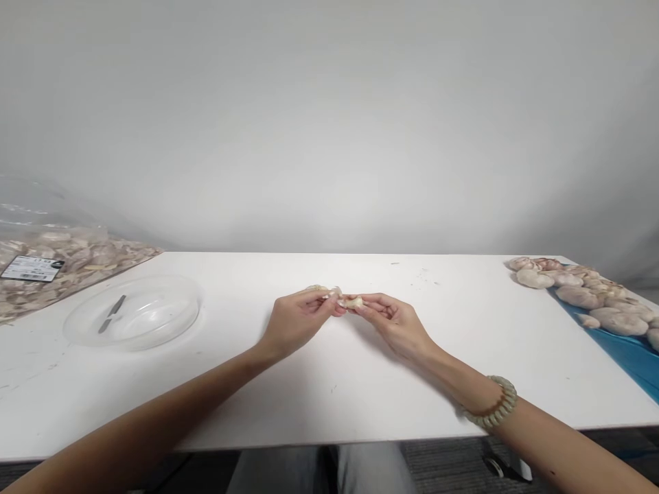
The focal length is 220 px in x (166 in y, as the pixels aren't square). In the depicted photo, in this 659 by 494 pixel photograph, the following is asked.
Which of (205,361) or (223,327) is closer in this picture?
(205,361)

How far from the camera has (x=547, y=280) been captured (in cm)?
42.5

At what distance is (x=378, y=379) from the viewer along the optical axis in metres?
0.264

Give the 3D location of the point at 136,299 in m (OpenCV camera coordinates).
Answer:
(-0.330, 0.120, 0.376)

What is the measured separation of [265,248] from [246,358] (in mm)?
391

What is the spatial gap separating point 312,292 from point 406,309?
124 mm

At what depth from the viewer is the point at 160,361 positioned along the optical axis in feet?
0.914

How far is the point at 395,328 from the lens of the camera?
25.2 cm

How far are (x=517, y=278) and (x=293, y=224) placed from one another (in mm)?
566

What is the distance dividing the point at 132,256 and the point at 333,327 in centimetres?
44.3

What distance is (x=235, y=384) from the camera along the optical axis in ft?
0.752

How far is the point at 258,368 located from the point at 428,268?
1.358ft

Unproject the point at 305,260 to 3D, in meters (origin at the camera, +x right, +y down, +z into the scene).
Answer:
(-0.053, 0.041, 0.490)

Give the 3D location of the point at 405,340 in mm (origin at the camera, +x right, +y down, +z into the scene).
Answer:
(86, 141, 243)

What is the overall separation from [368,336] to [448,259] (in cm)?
34.1

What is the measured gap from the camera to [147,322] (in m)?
0.337

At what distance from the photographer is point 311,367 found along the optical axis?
27.5 centimetres

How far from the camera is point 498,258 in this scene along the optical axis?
21.17 inches

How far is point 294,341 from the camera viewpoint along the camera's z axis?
0.802 ft
